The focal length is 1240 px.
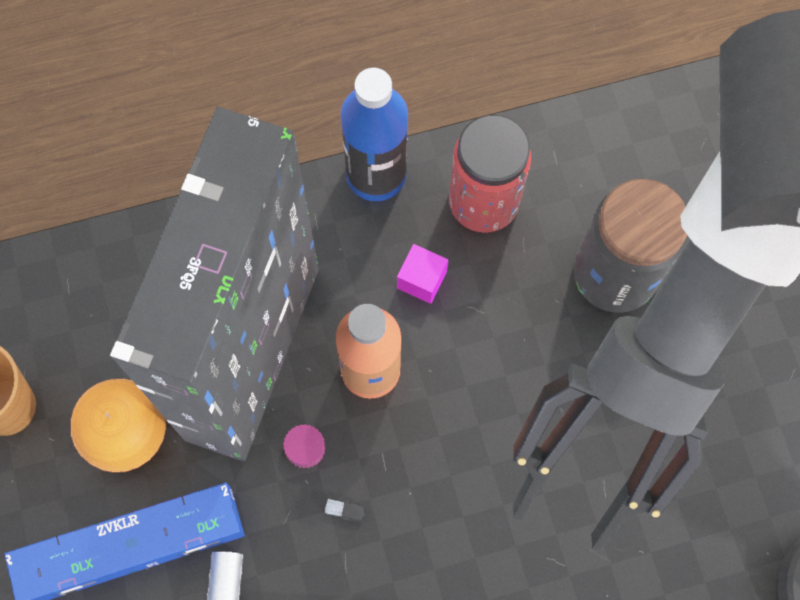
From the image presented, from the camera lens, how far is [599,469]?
3.623ft

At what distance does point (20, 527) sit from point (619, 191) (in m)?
0.595

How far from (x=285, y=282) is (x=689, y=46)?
117.2 centimetres

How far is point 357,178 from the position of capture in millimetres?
1138

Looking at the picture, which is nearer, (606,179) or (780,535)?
(780,535)

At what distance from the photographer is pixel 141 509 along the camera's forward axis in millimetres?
1056

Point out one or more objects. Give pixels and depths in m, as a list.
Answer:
- cap [304, 446]: 1.090 m

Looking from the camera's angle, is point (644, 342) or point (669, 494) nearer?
point (644, 342)

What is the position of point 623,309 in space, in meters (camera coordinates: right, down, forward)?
(0.205, 0.009, 1.132)

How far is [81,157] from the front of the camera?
6.265 ft

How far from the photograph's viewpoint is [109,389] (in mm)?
1054

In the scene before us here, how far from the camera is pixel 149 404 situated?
1.058 meters

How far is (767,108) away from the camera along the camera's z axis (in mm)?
595

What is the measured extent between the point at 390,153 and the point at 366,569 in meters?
0.364

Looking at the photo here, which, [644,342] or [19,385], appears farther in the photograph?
[19,385]

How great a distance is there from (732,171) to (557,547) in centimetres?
55.3

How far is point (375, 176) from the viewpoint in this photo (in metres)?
1.120

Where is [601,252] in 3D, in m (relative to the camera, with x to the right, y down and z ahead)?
(0.169, -0.040, 1.036)
